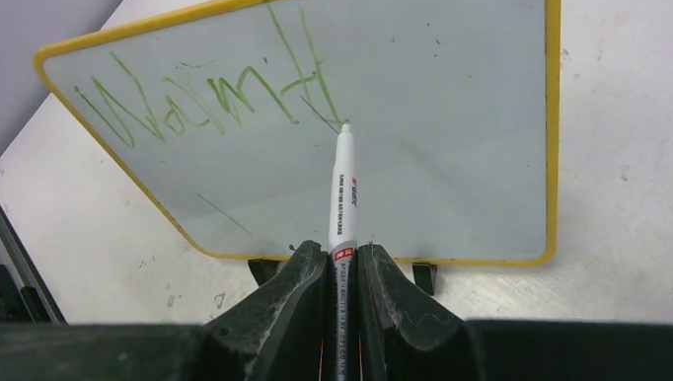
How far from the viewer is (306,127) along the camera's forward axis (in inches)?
9.84

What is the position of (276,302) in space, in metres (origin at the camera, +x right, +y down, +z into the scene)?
(-0.012, 0.023, 0.089)

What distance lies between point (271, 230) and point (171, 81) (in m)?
0.14

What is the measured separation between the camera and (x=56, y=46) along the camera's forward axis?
25.4 cm

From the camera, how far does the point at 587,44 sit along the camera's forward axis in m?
0.34

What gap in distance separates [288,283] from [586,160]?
29.1cm

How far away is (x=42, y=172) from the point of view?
0.59m

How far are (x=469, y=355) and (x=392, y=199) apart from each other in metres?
0.24

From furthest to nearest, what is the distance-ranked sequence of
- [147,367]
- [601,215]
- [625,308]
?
[601,215], [625,308], [147,367]

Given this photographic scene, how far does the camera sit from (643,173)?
0.958 feet

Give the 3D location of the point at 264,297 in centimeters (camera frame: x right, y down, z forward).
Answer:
(-1.5, 2.3, 9.2)

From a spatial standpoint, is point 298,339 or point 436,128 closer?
point 298,339

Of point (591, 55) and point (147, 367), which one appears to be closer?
point (147, 367)

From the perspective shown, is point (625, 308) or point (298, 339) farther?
point (625, 308)

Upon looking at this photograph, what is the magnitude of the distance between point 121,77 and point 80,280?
33.1 centimetres

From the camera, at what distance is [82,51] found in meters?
0.25

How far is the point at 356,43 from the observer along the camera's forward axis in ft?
0.67

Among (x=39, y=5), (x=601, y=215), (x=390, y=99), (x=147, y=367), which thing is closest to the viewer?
(x=147, y=367)

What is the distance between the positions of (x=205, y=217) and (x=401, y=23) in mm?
229

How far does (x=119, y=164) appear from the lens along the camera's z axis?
1.060 feet

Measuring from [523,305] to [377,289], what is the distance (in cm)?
24.2

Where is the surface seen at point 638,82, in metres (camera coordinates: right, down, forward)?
(0.228, -0.082, 0.314)

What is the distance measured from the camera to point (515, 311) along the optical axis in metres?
0.30
